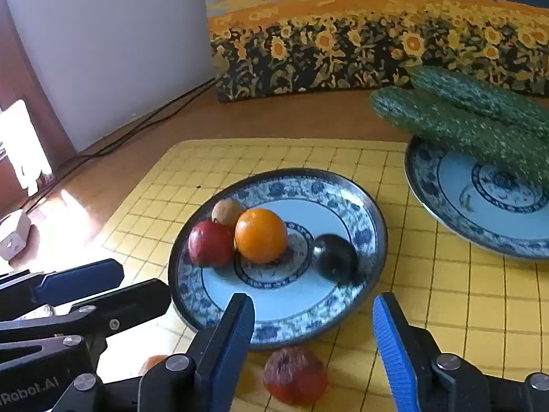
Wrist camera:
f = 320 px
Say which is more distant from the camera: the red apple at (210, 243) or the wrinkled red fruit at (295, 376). red apple
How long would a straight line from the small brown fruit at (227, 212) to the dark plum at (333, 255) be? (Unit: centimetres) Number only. 8.5
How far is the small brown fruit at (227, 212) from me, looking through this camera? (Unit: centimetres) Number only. 21.6
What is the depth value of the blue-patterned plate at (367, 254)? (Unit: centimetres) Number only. 19.4
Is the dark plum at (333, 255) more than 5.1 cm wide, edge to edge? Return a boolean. False
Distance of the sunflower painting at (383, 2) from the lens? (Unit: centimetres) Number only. 32.2
